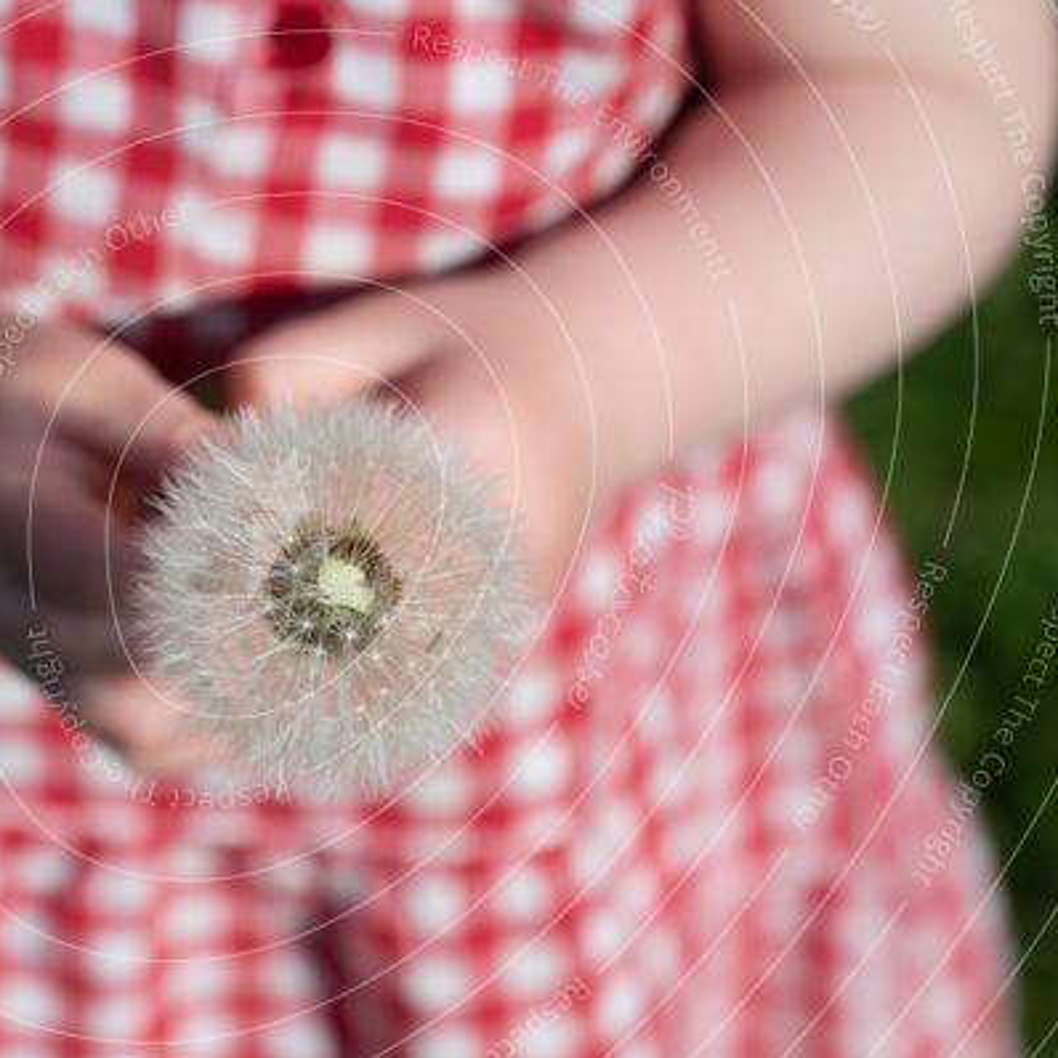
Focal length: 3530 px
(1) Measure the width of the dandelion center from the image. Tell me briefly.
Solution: Measured across, the dandelion center comes to 14 millimetres.
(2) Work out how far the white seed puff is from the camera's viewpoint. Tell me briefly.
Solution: In this image, the depth of the white seed puff is roughly 389 millimetres.
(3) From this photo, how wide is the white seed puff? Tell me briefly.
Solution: Side to side, the width of the white seed puff is about 43 millimetres.
